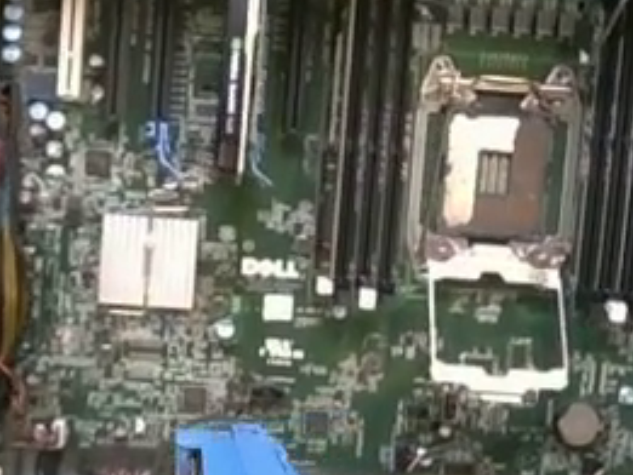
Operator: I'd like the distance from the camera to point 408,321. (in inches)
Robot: 18.1 in
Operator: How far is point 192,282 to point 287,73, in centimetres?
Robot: 10.4 cm
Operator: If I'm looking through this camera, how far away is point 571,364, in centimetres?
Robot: 47.6 cm
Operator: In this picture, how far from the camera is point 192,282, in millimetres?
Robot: 440 mm
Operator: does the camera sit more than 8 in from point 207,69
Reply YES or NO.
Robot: YES
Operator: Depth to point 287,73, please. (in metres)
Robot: 0.454 m
